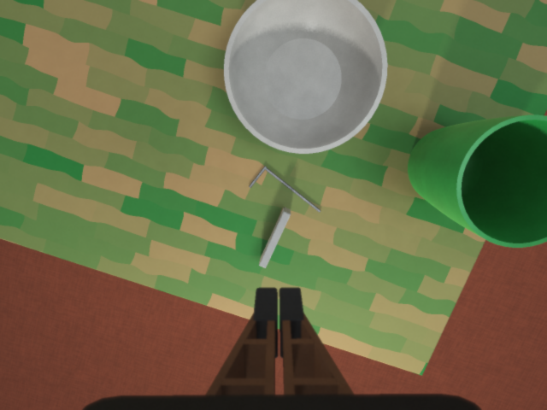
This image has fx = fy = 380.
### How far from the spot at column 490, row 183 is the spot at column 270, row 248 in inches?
9.0

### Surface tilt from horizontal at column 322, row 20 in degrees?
53

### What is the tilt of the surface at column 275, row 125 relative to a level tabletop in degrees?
50

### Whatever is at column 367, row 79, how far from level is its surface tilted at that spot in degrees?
63

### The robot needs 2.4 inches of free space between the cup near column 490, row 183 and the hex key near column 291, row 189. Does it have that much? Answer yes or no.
Yes.

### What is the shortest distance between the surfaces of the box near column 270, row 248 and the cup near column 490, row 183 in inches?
5.0

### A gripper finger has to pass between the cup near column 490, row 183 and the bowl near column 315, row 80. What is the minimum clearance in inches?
2.3

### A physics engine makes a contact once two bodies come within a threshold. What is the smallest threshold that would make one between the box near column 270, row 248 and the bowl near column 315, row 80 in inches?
2.6

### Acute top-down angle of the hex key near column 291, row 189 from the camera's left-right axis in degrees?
38

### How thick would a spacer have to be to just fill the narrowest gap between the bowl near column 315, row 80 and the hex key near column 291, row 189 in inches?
1.6

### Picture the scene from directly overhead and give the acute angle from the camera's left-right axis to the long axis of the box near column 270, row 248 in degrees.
66

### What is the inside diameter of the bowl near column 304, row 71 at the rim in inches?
5.2

